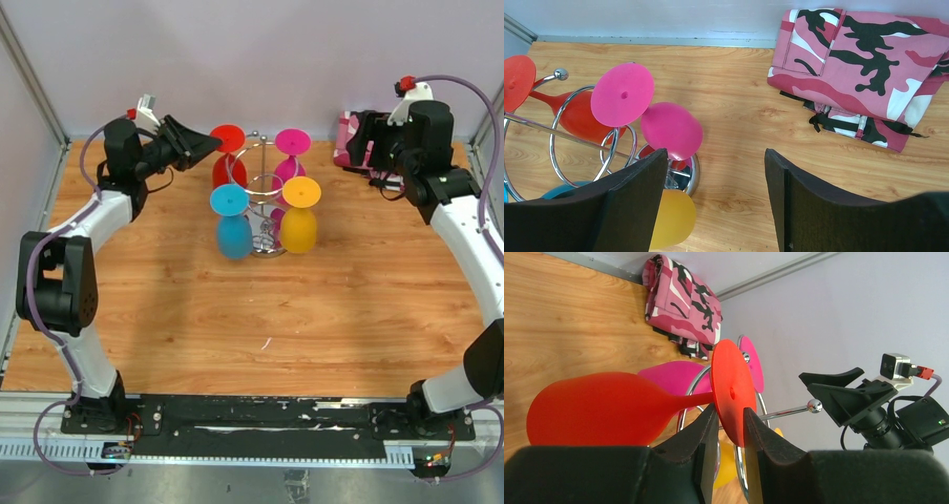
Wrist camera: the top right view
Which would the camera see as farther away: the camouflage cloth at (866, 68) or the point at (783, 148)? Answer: Looks like the point at (783, 148).
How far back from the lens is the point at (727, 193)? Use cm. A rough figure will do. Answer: The depth is 42 cm.
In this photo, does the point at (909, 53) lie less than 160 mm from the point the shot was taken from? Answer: Nope
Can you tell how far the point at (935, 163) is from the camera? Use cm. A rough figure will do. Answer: Around 36 cm.
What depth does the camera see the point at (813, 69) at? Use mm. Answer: It's 395 mm away.
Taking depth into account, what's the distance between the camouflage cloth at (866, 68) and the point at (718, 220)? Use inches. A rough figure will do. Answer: Just about 14 in.
